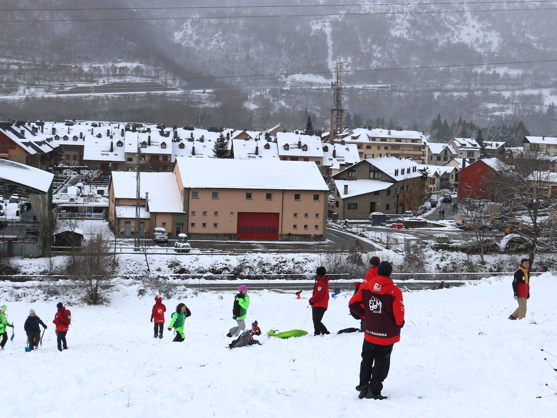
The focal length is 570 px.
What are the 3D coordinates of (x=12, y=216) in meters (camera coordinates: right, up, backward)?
(-27.08, -0.82, -59.30)

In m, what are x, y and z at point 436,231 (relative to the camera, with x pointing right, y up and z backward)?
(16.93, -2.40, -61.00)

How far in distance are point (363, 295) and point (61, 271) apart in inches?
1380

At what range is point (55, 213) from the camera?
179ft

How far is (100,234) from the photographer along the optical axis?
121 feet

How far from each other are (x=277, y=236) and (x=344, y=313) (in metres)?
35.6

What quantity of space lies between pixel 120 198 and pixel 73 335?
38.9 meters

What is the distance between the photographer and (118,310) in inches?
1159

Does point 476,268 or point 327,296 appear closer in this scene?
point 327,296

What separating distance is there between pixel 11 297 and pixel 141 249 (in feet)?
50.3

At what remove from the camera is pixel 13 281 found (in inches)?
1454

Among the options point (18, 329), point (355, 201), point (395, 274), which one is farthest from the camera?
point (355, 201)

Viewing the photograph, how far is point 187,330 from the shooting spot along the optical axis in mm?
18734

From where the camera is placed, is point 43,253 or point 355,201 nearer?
point 43,253

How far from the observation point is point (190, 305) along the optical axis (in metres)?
27.8

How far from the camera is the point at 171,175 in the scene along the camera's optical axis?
207ft

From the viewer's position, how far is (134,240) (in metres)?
52.4

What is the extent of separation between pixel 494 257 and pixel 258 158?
3360 cm

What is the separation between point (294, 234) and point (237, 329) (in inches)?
1695

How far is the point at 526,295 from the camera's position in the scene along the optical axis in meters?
14.8

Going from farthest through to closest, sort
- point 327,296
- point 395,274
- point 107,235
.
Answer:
1. point 107,235
2. point 395,274
3. point 327,296

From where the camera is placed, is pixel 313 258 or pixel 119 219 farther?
pixel 119 219

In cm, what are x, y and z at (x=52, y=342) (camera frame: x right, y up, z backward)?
(-722, -430, -1835)
